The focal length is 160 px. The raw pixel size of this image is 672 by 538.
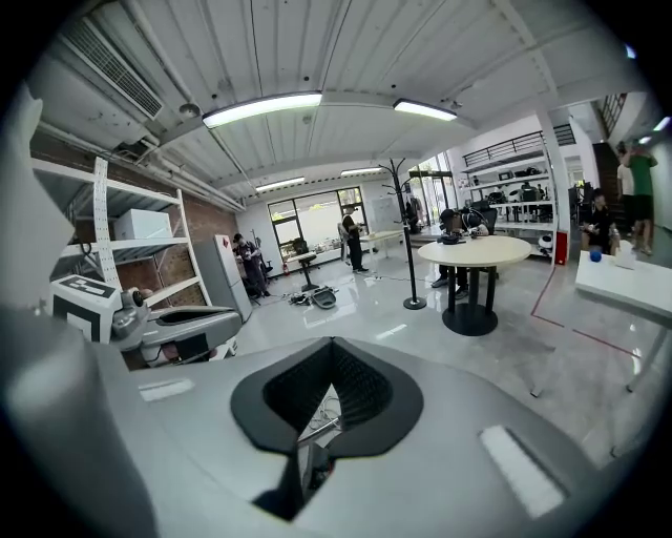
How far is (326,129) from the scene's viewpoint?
7.106ft

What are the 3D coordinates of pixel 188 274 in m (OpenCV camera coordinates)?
(-2.146, 0.168, 1.847)

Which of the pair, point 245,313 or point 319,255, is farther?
point 319,255

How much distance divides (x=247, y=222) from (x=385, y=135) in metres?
4.40

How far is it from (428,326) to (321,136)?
3200 millimetres

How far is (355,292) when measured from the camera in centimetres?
254.3

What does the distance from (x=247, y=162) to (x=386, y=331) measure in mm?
3550

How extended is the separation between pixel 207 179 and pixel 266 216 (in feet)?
7.13

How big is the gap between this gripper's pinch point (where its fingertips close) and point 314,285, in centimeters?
320.8

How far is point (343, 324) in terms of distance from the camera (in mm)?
1761

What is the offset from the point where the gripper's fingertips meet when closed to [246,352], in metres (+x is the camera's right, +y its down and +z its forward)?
(-1.008, 0.975, 1.445)

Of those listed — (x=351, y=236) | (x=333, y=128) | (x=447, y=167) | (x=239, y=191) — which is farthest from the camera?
(x=447, y=167)

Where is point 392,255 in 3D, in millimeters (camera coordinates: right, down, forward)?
(1584, -208, 4202)

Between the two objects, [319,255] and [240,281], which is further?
[319,255]

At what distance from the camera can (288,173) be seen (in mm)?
3600

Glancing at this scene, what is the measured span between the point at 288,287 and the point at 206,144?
10.558 ft

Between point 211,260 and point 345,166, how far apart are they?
3.88 meters

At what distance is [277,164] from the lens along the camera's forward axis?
2936mm

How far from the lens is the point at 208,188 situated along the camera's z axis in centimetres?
227.0

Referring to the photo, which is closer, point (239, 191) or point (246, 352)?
point (246, 352)

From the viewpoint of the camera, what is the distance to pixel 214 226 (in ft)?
9.96

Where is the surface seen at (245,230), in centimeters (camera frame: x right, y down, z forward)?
(-279.1, -102.6, 453.9)

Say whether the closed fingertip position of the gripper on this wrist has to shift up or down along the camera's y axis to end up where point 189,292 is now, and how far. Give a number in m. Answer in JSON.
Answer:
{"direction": "down", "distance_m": 0.365}

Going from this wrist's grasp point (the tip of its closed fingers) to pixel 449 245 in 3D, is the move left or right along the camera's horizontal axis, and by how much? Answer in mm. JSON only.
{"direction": "right", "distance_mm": 1051}

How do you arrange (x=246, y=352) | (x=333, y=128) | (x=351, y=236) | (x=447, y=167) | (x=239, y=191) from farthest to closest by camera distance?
1. (x=447, y=167)
2. (x=239, y=191)
3. (x=351, y=236)
4. (x=333, y=128)
5. (x=246, y=352)

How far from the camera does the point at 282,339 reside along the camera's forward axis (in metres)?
1.70

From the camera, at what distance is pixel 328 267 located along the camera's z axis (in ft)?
15.56
